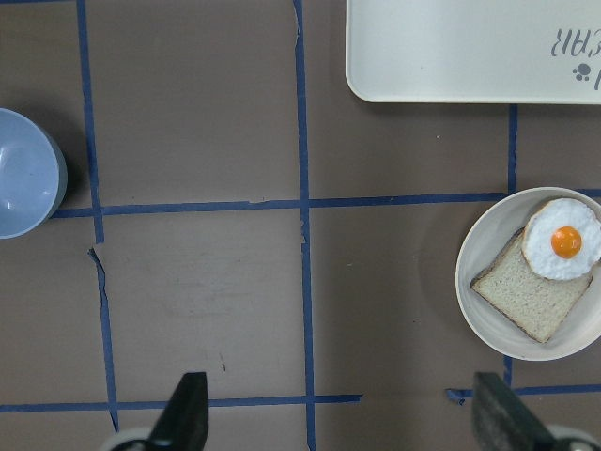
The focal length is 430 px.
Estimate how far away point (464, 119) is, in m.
0.50
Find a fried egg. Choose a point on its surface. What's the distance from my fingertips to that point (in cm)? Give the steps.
Where the fingertips would meet: at (336, 383), depth ≈ 16.0 cm
Fried egg: at (562, 234), depth ≈ 47.9 cm
Forward = object depth - fingertip depth = 47.9 - 16.0 = 31.9 cm
Right of the fingertips ≈ 27.2 cm
Down from the fingertips ≈ -4.8 cm
Distance = √(forward² + right² + down²) = √(31.9² + 27.2² + (-4.8)²) = 42.2 cm
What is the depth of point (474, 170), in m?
0.50
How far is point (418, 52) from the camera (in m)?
0.49
